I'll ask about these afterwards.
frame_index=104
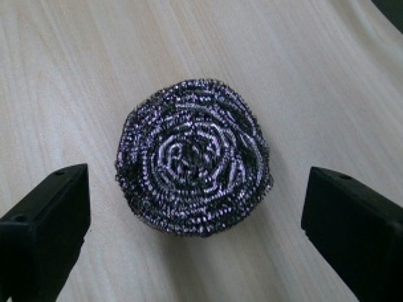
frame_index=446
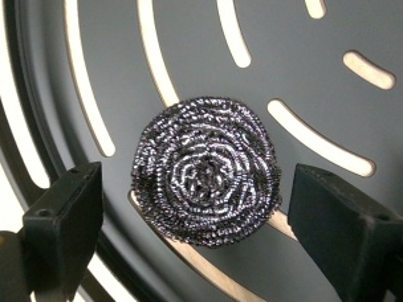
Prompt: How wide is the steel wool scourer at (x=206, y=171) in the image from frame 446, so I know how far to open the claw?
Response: 5.4 cm

